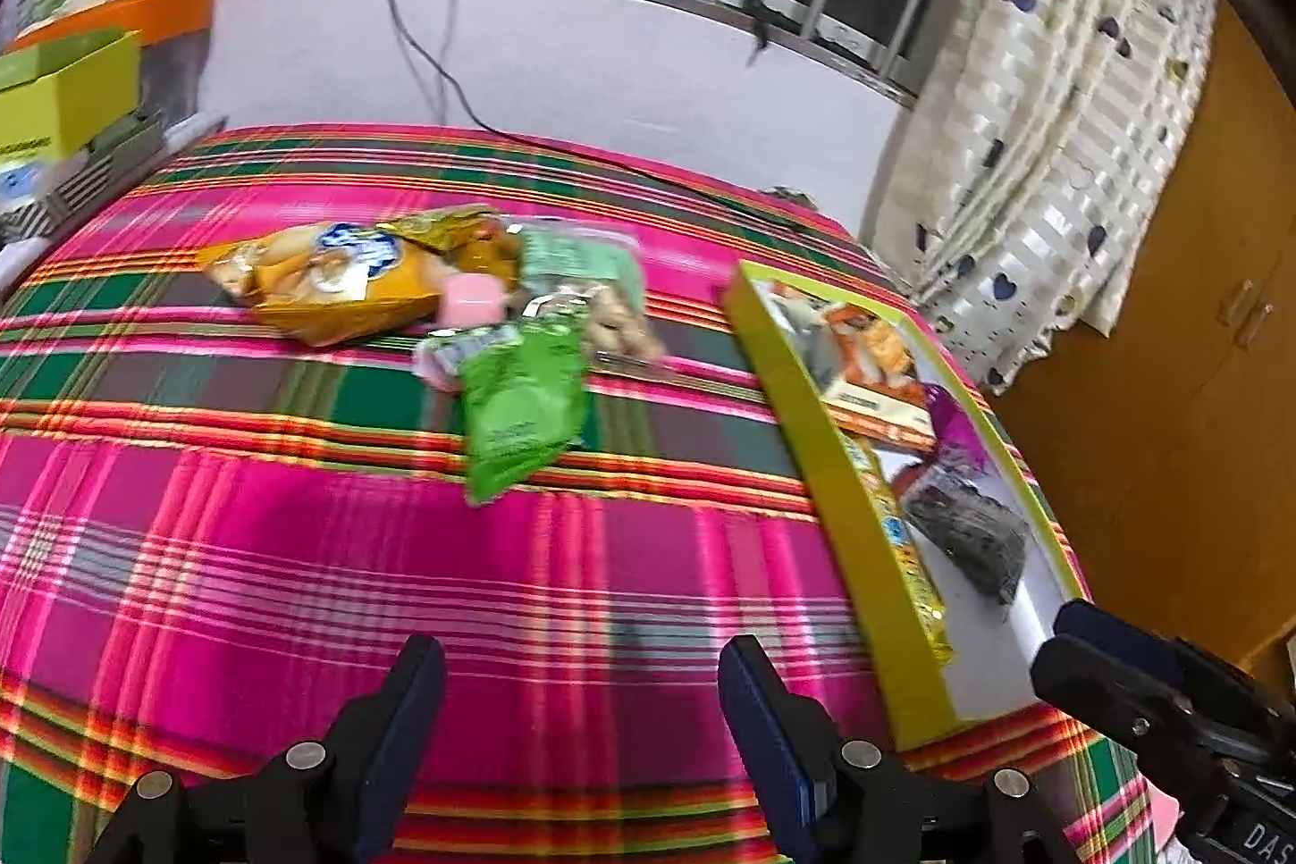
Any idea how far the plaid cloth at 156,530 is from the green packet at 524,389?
14.4 cm.
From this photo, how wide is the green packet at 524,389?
4.3 cm.
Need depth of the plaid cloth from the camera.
15.4 cm.
